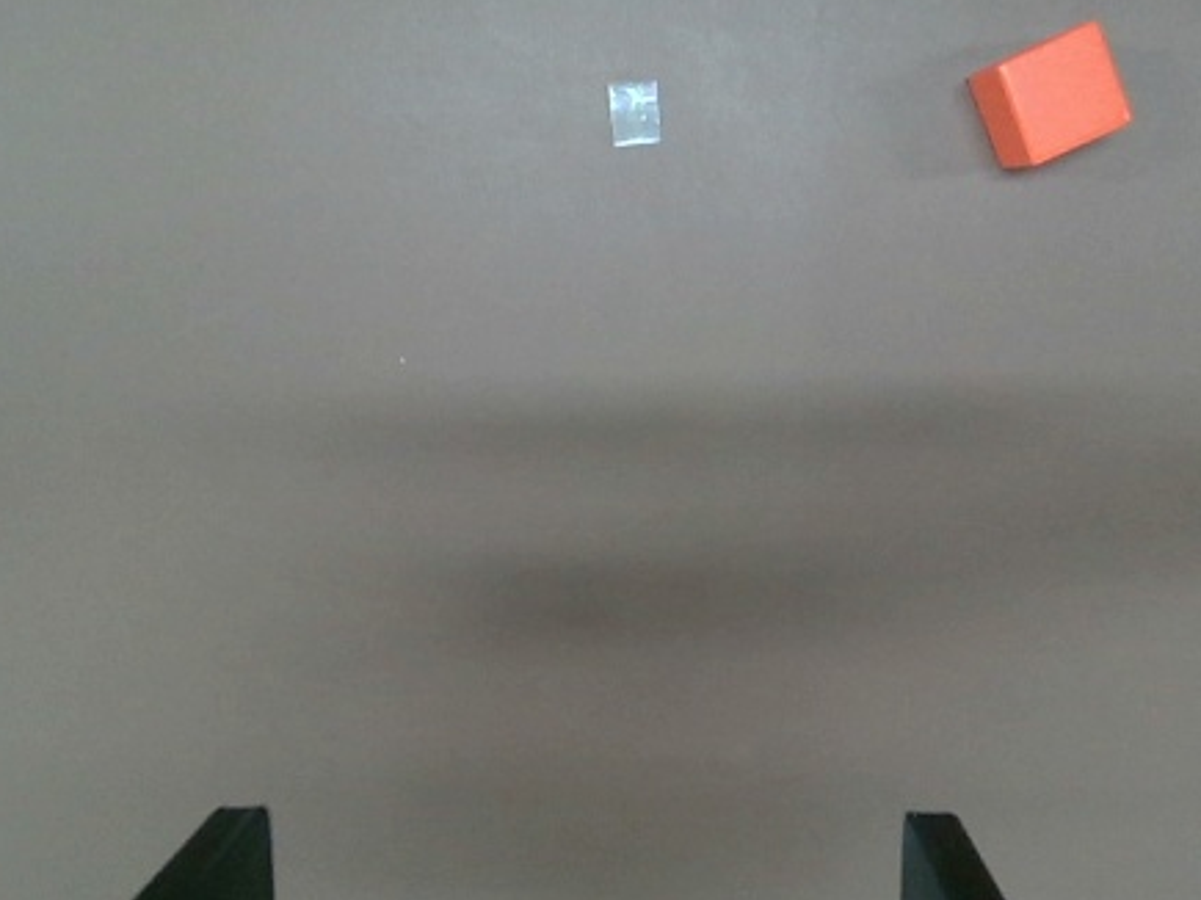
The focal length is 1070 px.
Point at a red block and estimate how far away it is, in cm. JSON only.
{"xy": [1050, 100], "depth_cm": 48.5}
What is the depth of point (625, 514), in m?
0.573
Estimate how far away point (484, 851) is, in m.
0.613
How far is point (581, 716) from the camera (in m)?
0.596
